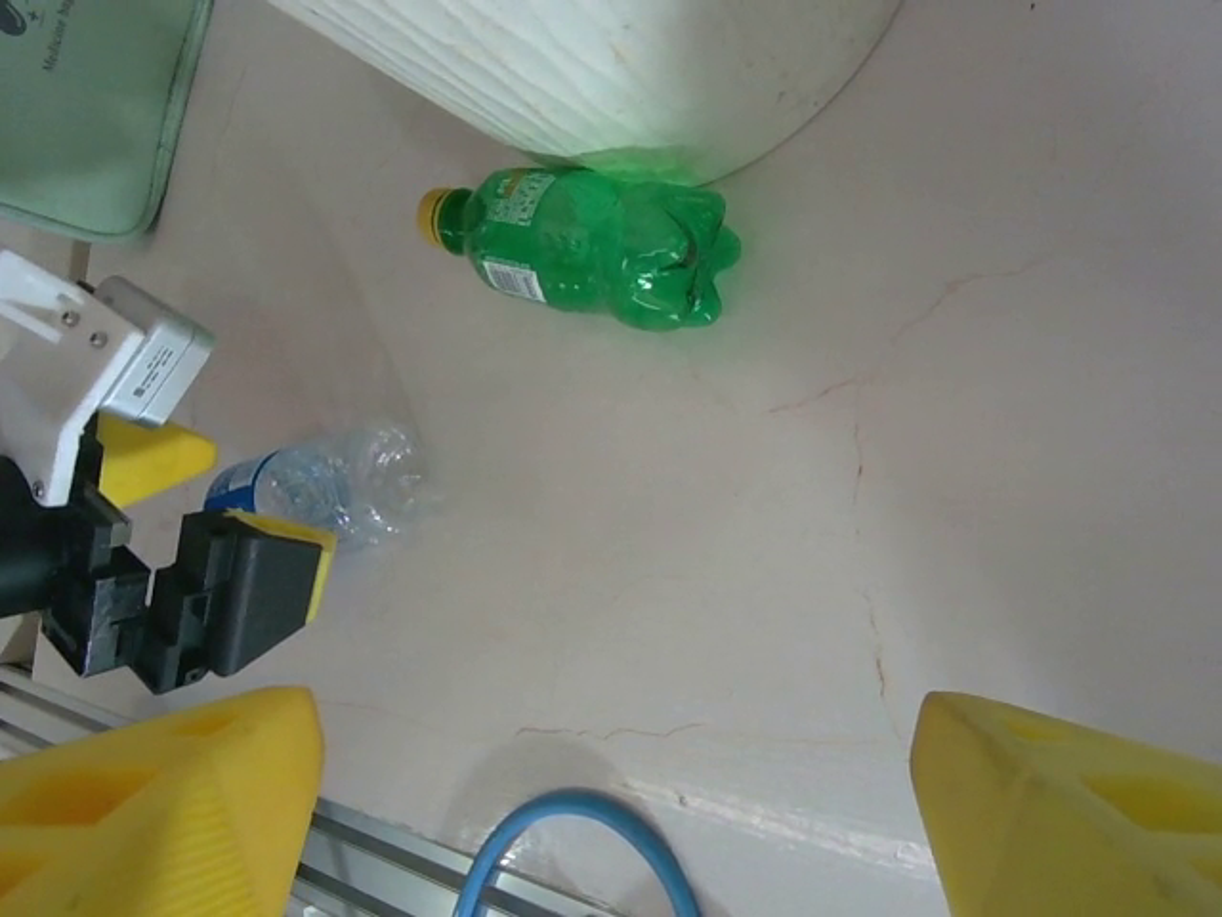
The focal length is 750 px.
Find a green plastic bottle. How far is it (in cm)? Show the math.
Location: (575, 239)
Edges: (566, 310), (589, 171)
Span in the image = √((589 − 566)² + (310 − 171)²) = 141 px
Real span ≈ 5.7 cm
Distance = focal length × real span / span in the image = 750 × 5.7 / 141 = 30.3 cm
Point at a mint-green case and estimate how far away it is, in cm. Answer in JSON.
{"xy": [96, 71], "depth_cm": 52.7}
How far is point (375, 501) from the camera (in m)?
0.42
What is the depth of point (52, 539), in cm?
25.4
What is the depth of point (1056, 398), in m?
0.26
